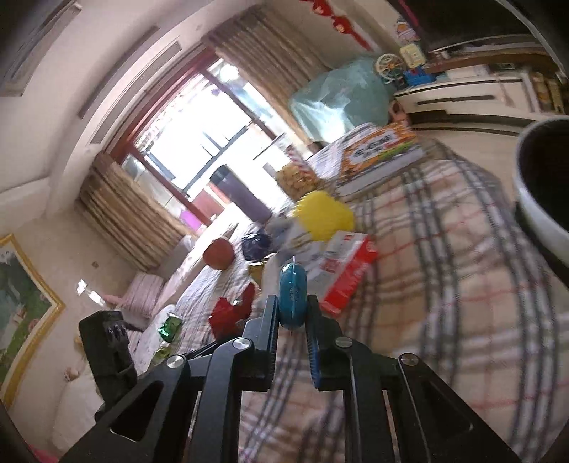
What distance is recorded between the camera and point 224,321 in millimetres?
228

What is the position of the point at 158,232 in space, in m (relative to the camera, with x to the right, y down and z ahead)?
(-1.638, -0.154, 2.380)

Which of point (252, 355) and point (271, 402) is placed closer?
point (252, 355)

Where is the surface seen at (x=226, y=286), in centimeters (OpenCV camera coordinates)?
(-13.8, 9.1, 46.1)

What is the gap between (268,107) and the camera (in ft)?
7.506

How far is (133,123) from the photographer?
1888 millimetres

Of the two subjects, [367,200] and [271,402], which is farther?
[367,200]

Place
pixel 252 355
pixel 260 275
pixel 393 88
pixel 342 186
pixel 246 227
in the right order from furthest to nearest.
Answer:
1. pixel 393 88
2. pixel 246 227
3. pixel 342 186
4. pixel 260 275
5. pixel 252 355

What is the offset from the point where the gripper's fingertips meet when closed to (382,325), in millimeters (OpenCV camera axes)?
(78, 32, 36)

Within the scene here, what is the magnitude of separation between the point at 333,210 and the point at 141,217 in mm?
2749

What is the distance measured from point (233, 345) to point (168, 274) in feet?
8.999

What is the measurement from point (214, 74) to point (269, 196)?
248.6cm

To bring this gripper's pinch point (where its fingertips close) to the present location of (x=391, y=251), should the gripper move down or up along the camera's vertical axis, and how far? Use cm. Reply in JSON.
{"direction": "up", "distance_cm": 2.9}

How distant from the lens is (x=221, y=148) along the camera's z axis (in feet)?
12.002

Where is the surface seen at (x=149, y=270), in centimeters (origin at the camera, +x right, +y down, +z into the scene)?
(-188.6, 34.8, 251.6)

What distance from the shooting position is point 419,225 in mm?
193

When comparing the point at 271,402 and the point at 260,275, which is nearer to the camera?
the point at 271,402

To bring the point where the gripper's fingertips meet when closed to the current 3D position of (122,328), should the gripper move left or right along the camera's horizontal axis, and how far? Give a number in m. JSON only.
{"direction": "left", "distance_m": 0.188}

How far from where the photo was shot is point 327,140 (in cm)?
207.2

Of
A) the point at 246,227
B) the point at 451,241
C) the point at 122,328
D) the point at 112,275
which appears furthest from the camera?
the point at 112,275

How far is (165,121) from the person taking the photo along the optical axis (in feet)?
8.332

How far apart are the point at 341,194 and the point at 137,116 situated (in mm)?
2893

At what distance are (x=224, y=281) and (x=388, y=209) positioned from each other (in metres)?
0.389

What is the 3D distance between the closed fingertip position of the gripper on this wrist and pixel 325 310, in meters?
0.087

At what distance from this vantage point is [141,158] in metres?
2.175

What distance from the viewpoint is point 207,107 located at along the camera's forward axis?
3.006m

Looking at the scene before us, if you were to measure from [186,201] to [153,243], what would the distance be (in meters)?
0.686
